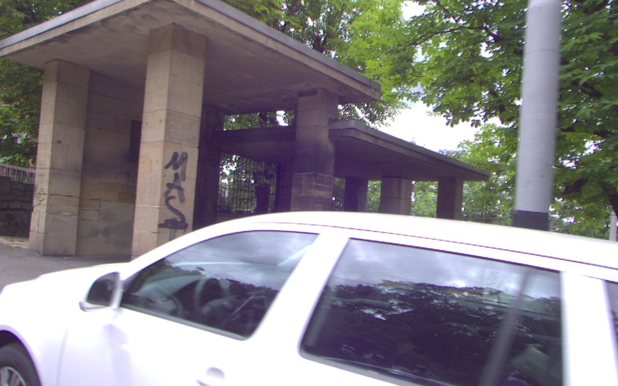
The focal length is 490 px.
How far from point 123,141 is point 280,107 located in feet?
9.73

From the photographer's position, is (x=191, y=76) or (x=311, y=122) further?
(x=311, y=122)

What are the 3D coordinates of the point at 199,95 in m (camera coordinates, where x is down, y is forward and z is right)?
(-1.17, 6.12, -1.36)

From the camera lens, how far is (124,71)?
803 centimetres

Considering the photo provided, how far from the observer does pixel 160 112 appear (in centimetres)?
591

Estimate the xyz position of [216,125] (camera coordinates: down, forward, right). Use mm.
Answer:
(-1347, 10188, -1912)

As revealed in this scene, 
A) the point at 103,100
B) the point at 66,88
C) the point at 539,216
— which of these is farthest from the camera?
the point at 103,100

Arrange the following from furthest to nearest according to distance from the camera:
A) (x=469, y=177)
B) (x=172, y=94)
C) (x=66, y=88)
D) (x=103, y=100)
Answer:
(x=469, y=177)
(x=103, y=100)
(x=66, y=88)
(x=172, y=94)

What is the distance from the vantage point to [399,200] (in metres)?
10.2

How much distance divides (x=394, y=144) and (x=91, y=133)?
5.31 metres

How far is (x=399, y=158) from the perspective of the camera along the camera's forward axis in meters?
9.78

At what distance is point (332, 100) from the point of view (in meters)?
8.28

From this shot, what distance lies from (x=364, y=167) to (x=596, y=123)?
17.2ft

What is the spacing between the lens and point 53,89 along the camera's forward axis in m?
7.82

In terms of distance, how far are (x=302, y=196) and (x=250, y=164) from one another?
20.0 ft

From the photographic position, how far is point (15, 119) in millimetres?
12722

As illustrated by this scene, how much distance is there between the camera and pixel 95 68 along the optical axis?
316 inches

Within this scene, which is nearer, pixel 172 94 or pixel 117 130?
pixel 172 94

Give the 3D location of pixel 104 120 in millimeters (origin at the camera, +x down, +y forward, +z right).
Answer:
(-1214, 8603, -3564)

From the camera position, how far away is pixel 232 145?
10.1 metres

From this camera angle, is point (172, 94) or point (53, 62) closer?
point (172, 94)

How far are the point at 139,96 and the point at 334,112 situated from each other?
12.0 ft

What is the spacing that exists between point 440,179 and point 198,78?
326 inches
